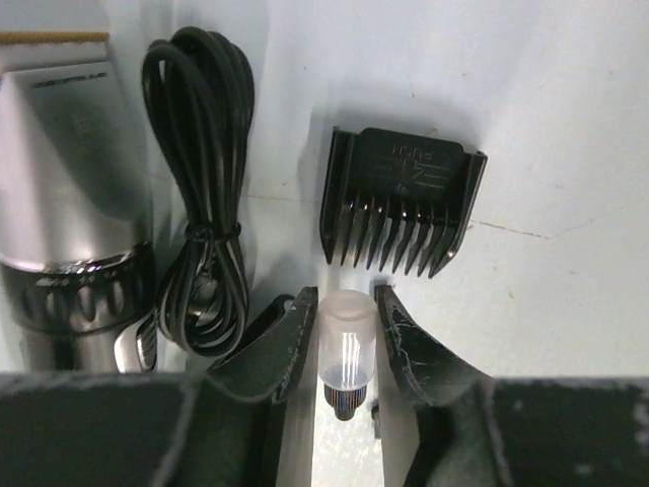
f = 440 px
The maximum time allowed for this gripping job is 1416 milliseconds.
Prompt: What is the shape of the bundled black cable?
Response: The cable is coiled into a long, narrow loop.

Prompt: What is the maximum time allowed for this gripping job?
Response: 1416 milliseconds

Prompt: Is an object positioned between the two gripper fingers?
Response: Yes, an object is positioned between the two gripper fingers.

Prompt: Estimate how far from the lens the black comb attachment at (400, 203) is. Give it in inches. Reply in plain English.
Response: It's 5.4 in away.

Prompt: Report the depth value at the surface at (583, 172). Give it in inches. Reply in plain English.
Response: It's roughly 5.6 in from the lens.

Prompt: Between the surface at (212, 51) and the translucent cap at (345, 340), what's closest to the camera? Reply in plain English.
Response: The nearer one is the surface at (212, 51).

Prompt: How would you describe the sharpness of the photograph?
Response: Somewhat soft and grainy

